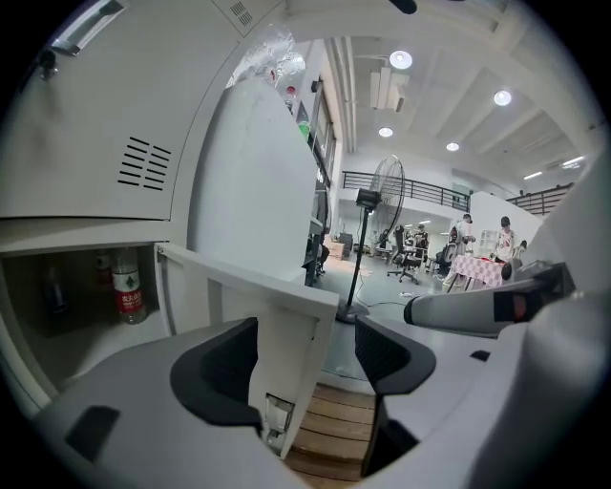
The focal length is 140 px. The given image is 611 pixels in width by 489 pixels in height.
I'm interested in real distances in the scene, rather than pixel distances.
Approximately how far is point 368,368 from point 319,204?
1873mm

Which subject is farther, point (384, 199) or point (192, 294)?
point (384, 199)

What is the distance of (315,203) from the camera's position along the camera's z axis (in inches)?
72.38

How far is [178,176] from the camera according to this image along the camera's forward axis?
0.548ft

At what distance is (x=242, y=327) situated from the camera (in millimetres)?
89

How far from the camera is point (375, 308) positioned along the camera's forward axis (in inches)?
58.15

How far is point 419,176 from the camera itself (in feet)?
15.056

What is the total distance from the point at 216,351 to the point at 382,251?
5466mm

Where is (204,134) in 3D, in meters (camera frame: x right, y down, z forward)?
(-0.173, -0.193, 0.184)

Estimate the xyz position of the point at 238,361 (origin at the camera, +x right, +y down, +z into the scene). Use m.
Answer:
(-0.045, 0.079, 0.077)

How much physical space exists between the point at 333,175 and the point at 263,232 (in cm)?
546.8

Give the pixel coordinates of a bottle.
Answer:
[126, 292]

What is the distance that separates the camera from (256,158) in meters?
0.250

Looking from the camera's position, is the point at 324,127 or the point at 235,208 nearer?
the point at 235,208

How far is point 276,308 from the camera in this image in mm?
102

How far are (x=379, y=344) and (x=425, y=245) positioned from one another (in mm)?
4693

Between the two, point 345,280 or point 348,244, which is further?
point 348,244

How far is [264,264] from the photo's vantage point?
14.08 inches
